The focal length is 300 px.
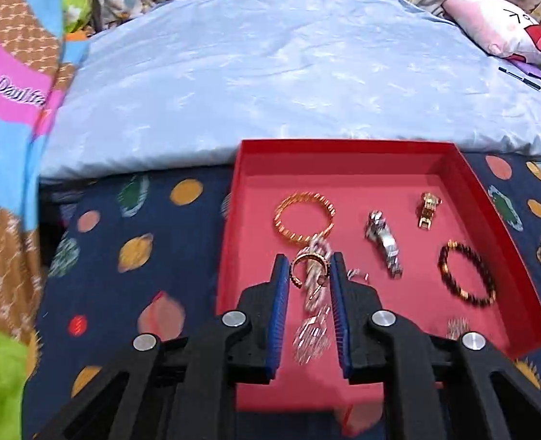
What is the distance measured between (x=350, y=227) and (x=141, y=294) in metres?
0.20

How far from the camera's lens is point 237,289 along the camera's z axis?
0.787 feet

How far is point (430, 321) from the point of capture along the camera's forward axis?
21.0 centimetres

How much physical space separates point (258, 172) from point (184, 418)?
283 mm

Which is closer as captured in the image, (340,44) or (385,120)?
(385,120)

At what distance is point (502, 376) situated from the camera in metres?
0.05

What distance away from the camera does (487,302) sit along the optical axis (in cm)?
20.6

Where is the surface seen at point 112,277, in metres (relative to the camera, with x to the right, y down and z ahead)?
(-0.152, 0.058, 0.252)

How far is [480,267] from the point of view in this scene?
0.23m

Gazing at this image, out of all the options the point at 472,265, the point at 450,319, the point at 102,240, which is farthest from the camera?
the point at 102,240

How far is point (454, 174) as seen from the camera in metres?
0.28

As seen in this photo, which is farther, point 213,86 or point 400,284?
point 213,86

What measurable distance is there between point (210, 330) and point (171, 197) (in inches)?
10.13

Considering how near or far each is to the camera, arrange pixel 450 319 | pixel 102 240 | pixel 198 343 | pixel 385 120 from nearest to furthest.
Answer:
pixel 198 343 < pixel 450 319 < pixel 102 240 < pixel 385 120

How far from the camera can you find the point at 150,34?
1.946ft

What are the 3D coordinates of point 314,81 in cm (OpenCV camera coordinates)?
(6.2, -20.4, 40.0)

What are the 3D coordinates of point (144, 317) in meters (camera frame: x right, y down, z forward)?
(-0.108, 0.084, 0.227)

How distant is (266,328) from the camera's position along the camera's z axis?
8.2 cm

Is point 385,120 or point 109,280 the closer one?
point 109,280

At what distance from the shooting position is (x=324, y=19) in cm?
64.5

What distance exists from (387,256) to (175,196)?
224 mm

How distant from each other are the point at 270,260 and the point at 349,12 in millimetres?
805

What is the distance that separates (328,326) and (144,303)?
15.5cm
